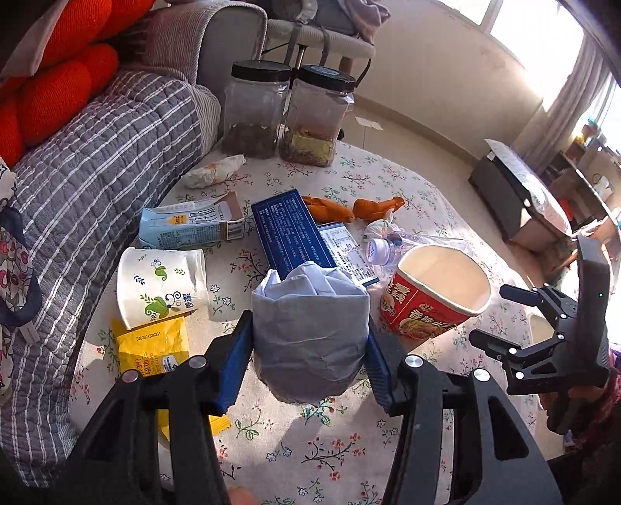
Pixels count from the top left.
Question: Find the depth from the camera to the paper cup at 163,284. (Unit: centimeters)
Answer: 17.2

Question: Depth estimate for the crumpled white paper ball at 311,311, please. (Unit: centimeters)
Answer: 9.4

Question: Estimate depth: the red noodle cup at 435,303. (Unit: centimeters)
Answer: 19.1

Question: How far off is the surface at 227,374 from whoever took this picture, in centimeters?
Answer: 7.2

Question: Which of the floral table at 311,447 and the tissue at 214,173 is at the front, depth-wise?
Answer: floral table

